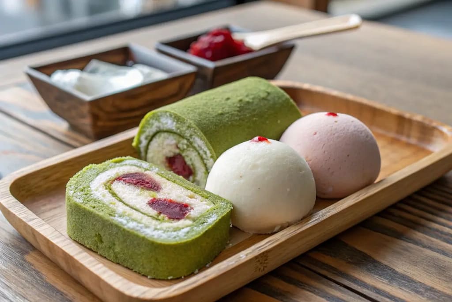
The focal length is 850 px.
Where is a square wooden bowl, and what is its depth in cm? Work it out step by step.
Location: (114, 102)
Endpoints: (44, 100), (193, 79)
Size in the image = sqrt((193 - 44)^2 + (100 - 79)^2) = 150 px
Real size: about 8.4 cm
Depth = focal length * real size / size in the image = 850 * 8.4 / 150 = 47.6 cm
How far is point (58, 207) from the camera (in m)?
0.409
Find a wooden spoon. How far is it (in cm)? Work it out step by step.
Location: (298, 31)
Endpoints: (234, 38), (360, 19)
Size in the image = sqrt((360 - 234)^2 + (38 - 19)^2) = 127 px
Real size: about 8.4 cm
Depth = focal length * real size / size in the image = 850 * 8.4 / 127 = 56.2 cm
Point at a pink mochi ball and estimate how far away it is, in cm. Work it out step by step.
Location: (335, 152)
Endpoints: (297, 119), (372, 183)
Size in the image = sqrt((372 - 297)^2 + (183 - 119)^2) = 99 px
Real size: about 4.7 cm
Depth = focal length * real size / size in the image = 850 * 4.7 / 99 = 40.4 cm
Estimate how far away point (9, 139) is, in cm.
48.5
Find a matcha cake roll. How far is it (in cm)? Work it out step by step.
Location: (212, 126)
Endpoints: (138, 152), (288, 97)
Size in the image = sqrt((288 - 138)^2 + (152 - 97)^2) = 160 px
Real size: about 8.0 cm
Depth = focal length * real size / size in the image = 850 * 8.0 / 160 = 42.5 cm
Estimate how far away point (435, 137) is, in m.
0.468
